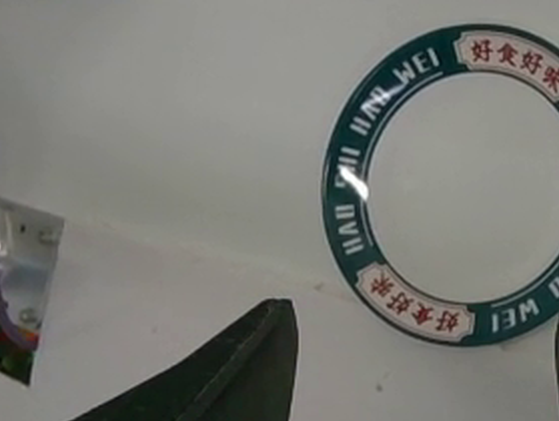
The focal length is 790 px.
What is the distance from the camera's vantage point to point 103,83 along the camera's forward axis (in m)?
0.622

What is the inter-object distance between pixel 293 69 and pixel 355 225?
117 millimetres

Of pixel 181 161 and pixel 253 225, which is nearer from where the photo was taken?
pixel 253 225

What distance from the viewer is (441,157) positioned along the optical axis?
44.6 centimetres

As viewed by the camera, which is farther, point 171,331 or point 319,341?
point 171,331

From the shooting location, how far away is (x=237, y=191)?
1.764ft

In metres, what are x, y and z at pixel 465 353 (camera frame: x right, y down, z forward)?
(0.103, 0.080, 0.428)

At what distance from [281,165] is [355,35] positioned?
3.77 inches

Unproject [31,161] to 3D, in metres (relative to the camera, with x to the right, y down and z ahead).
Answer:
(-0.190, -0.039, 0.662)

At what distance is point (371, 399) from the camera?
46.1 centimetres

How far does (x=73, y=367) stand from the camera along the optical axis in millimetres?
610

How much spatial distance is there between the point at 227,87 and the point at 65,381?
9.77 inches

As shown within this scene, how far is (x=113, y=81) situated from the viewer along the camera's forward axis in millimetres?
616

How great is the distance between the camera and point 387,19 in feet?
1.578

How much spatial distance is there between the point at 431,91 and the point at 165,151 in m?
0.211

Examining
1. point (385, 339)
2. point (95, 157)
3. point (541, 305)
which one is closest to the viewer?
point (541, 305)

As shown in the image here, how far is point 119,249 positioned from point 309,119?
17.9 cm

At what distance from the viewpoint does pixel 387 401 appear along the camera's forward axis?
45.4 centimetres

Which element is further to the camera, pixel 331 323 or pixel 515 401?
pixel 331 323

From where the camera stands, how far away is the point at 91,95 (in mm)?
629

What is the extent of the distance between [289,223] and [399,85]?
115mm

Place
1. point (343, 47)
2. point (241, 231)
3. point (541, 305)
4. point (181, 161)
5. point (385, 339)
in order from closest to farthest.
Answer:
point (541, 305) → point (385, 339) → point (343, 47) → point (241, 231) → point (181, 161)

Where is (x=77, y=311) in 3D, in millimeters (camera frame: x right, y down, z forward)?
(-144, 74, 613)
